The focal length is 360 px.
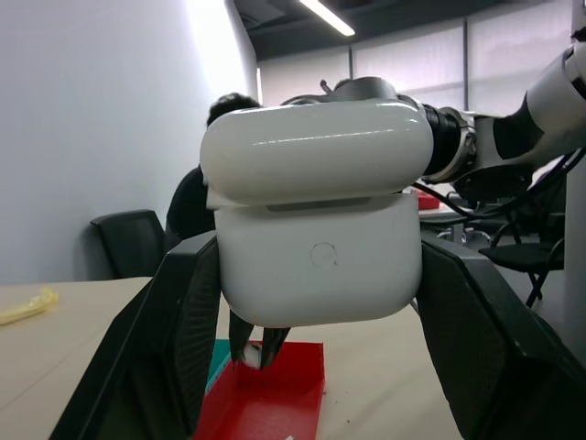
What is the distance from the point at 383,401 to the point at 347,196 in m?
0.270

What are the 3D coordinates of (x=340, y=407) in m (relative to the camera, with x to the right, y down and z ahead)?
(0.039, 0.151, 0.289)

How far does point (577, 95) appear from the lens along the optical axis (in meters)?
0.269

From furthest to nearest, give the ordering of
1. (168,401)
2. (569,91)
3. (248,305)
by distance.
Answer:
(569,91), (248,305), (168,401)

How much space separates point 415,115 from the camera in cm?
7.8

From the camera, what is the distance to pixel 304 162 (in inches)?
2.98

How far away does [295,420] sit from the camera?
27.7cm

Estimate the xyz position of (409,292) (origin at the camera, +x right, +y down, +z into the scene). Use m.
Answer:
(0.028, 0.017, 0.086)

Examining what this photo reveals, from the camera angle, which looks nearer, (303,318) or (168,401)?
(168,401)

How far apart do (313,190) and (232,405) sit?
0.274m

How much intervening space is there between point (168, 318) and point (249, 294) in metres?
0.026

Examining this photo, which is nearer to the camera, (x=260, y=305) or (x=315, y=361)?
(x=260, y=305)

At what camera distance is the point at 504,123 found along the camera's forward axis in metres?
0.326

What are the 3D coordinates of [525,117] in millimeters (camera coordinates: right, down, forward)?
(203, -90, 310)

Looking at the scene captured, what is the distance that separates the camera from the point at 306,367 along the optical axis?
0.313 m

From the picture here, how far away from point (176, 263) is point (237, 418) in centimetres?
25.4

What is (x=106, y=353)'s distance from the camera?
6.1 cm

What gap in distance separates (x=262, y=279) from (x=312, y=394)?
25.7 centimetres

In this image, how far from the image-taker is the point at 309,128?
7.6 cm

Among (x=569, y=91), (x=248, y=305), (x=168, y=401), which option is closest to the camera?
(x=168, y=401)

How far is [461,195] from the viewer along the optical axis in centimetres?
38.4

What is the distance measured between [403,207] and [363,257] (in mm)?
15

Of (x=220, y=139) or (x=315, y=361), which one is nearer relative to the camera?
(x=220, y=139)
